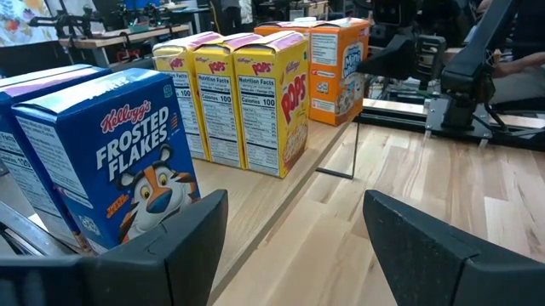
(1) sideways + vertical offset from gripper axis to the end yellow box located at [271, 59]
Measure in millimetres.
Solution: Left: 13 mm and up: 52 mm
(2) The orange box located at [339, 36] is on the left or the right of the end effector?
Solution: Right
(3) After a 20 mm push forward along its pointing axis, is the end effector still shy of the blue cereal box located at [103, 127]?
Solution: Yes
(4) Sideways move to line up with the blue cereal box located at [103, 127], please. Measure in millimetres.
Solution: Left: 97 mm
(5) Estimate how much forward motion is left before the fingertips draw level with the orange box located at [339, 36]. Measure in millimetres.
Solution: 247 mm
